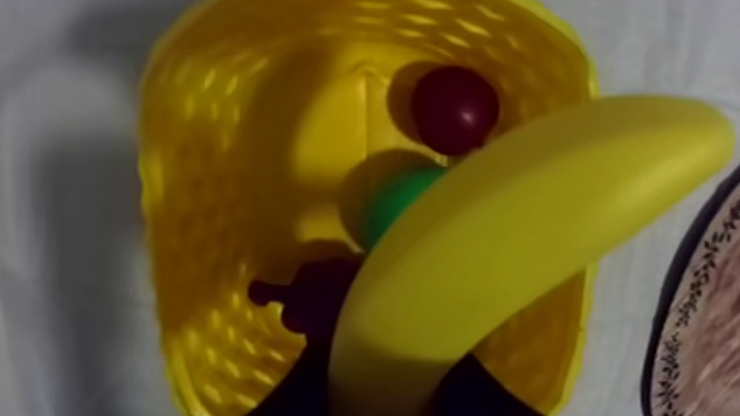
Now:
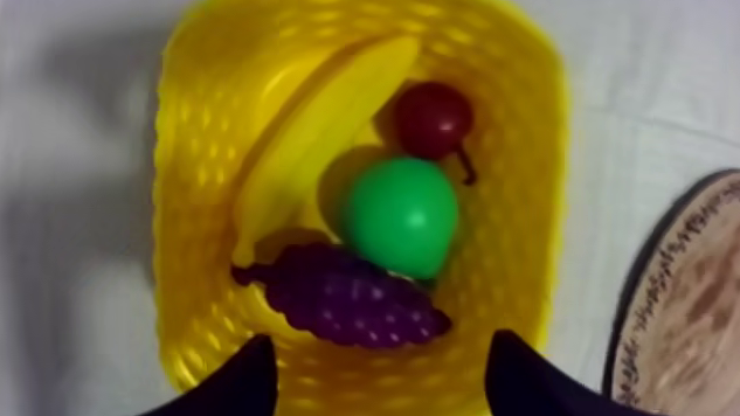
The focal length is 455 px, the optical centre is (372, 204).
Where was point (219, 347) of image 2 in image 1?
[238, 374]
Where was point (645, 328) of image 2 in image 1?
[687, 323]
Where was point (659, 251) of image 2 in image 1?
[703, 242]
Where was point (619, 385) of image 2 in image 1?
[658, 381]
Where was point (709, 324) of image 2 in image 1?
out of view
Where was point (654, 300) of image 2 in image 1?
[696, 293]
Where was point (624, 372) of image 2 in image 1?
[665, 369]
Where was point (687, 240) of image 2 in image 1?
[732, 227]
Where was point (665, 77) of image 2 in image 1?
[706, 50]
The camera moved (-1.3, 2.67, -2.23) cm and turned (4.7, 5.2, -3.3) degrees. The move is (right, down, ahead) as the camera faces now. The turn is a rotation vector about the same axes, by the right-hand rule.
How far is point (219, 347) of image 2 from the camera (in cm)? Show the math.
Same point in image 1: (238, 374)
Lens distortion: too large to triangulate
Depth by eye ≈ 22.9 cm
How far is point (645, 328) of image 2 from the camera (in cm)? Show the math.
Same point in image 1: (687, 323)
Lens distortion: too large to triangulate
Depth by eye ≈ 31.6 cm
